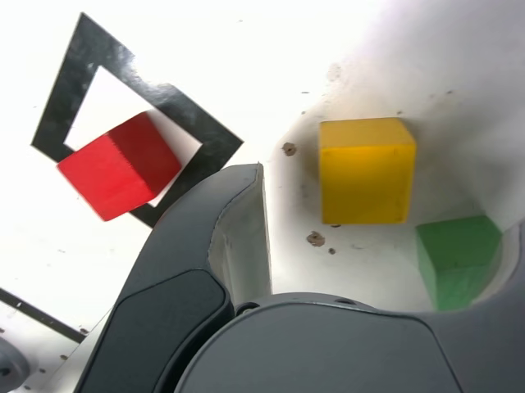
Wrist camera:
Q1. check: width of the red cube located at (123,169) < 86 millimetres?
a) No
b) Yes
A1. b)

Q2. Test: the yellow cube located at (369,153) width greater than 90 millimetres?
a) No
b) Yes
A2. a)

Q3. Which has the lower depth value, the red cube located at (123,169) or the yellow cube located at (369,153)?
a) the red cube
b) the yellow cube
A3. b)

